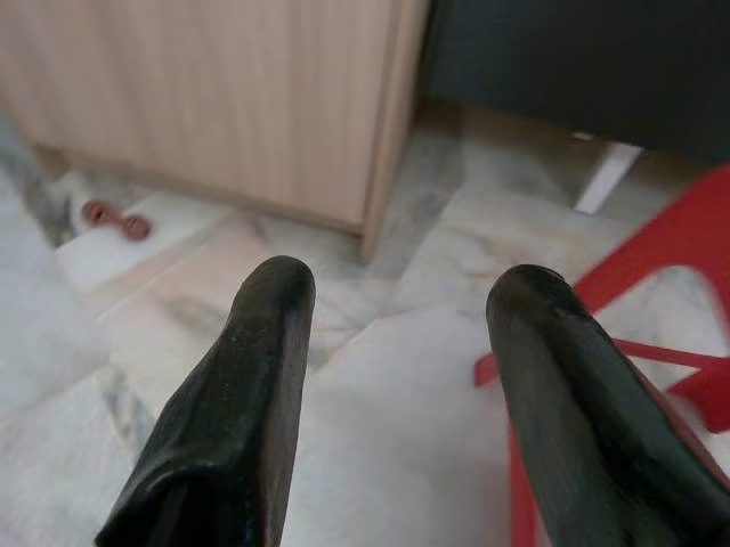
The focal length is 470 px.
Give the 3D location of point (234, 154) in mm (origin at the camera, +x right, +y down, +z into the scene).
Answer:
(-186, -164, 650)

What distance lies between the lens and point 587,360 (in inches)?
2.67

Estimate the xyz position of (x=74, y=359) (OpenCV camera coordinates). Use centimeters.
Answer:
(-40.2, 12.1, 63.5)

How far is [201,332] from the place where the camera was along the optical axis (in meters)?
0.68

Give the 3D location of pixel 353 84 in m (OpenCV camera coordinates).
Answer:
(-0.016, -0.207, 0.516)

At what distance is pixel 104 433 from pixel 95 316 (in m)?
0.18

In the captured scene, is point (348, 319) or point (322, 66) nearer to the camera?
point (322, 66)

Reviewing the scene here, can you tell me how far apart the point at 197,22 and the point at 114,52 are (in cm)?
13.5

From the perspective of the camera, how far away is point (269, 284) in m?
0.09

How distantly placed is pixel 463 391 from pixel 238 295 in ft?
2.04

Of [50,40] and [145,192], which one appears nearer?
[50,40]

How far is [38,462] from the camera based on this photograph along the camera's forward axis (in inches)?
22.01

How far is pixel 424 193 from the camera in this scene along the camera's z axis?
0.90 m

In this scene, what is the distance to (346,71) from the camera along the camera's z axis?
0.51 metres

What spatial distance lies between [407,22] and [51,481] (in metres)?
0.65

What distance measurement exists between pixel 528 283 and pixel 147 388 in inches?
25.24

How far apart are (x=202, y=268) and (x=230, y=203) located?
0.15 metres

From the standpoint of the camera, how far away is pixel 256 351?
0.219 ft

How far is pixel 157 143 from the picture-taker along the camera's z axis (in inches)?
26.37

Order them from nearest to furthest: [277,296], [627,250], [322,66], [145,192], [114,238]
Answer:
[277,296]
[627,250]
[322,66]
[114,238]
[145,192]

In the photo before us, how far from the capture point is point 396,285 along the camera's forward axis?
76.9 cm

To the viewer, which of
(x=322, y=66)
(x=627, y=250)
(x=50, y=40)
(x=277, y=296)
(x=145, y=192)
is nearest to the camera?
(x=277, y=296)

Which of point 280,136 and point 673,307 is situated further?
point 673,307
